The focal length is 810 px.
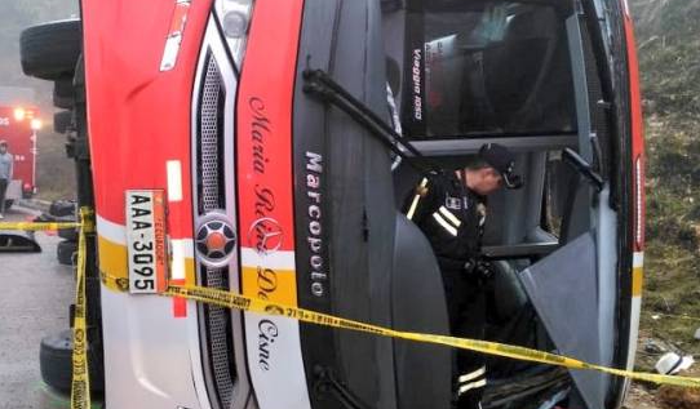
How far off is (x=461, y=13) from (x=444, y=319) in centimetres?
157

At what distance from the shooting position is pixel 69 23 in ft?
11.2

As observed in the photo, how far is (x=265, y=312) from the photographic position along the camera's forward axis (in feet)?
9.21

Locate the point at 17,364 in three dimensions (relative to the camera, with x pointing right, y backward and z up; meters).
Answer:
(-2.33, -5.52, -1.13)

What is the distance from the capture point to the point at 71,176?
2639cm

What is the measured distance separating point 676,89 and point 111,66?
10711 mm

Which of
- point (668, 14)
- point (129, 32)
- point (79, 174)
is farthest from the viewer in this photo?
point (668, 14)

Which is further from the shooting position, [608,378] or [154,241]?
[608,378]

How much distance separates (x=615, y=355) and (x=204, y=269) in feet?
6.10

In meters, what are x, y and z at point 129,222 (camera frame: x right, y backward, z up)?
(-0.75, -2.71, -0.06)

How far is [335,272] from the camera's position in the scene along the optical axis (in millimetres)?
2866

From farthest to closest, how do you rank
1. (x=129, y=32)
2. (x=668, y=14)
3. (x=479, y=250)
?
1. (x=668, y=14)
2. (x=479, y=250)
3. (x=129, y=32)

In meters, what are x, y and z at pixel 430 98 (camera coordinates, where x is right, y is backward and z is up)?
(0.41, -4.24, 0.55)

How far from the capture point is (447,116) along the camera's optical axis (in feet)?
13.8

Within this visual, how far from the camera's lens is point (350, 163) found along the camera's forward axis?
2.88m

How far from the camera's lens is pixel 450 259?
368 cm

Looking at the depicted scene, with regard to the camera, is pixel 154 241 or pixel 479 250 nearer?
pixel 154 241

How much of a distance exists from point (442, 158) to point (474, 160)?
15.9 inches

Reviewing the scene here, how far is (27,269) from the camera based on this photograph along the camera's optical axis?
10042 mm

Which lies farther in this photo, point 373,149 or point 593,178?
point 593,178

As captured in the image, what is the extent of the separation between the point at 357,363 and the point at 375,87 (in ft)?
3.28

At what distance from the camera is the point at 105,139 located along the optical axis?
2700 mm

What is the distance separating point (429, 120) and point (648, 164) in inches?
276
